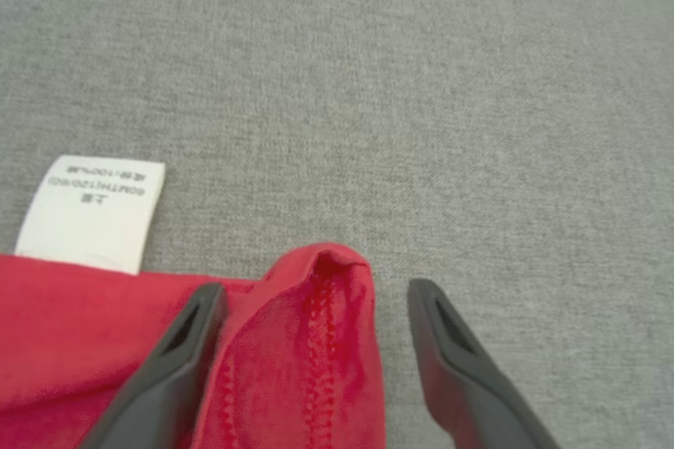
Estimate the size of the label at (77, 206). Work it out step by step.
Physical size ≈ 2.7 cm
Edges: (33, 199), (150, 219)
Apparent size = √((150 - 33)² + (219 - 199)²) = 119 px
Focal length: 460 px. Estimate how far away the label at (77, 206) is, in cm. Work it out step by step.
Distance = focal length · physical size / apparent size = 460 · 2.7 / 119 = 10.4 cm
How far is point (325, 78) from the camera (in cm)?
14.5
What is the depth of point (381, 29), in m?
0.161
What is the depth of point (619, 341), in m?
0.125
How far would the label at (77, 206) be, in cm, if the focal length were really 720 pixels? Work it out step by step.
Distance = focal length · physical size / apparent size = 720 · 2.7 / 119 = 16.3 cm
